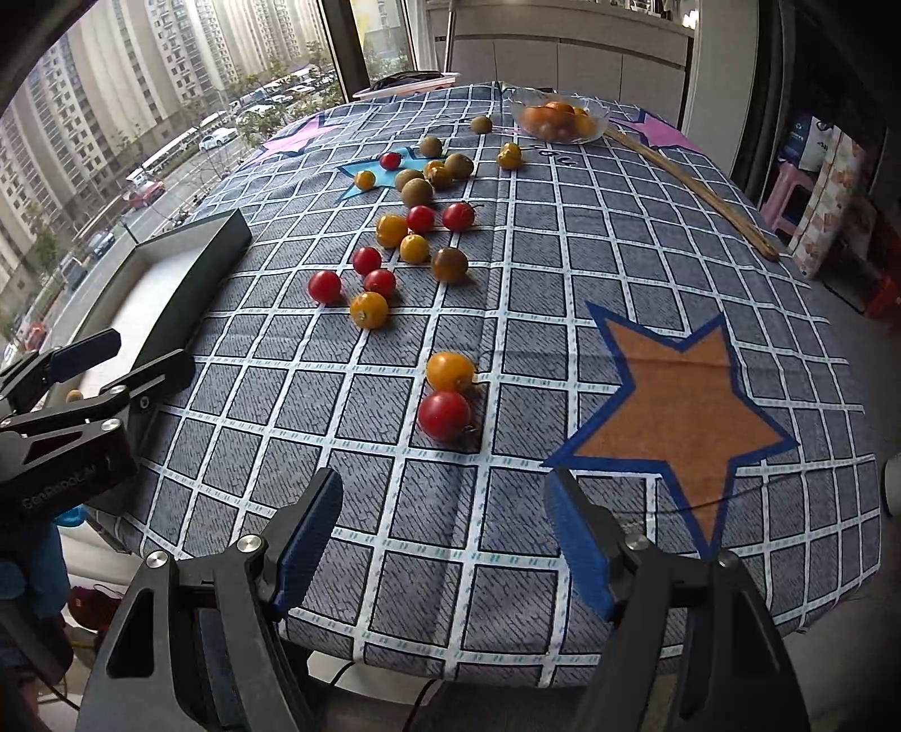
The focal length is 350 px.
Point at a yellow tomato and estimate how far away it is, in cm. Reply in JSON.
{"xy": [449, 371], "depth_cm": 15.7}
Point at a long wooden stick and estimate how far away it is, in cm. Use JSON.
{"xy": [695, 187], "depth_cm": 25.0}
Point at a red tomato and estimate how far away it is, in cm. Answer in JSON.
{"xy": [444, 414], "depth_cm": 14.4}
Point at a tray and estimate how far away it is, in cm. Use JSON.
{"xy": [192, 271], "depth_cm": 21.6}
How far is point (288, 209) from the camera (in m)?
0.30
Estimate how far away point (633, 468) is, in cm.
13.7
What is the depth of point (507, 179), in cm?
27.2
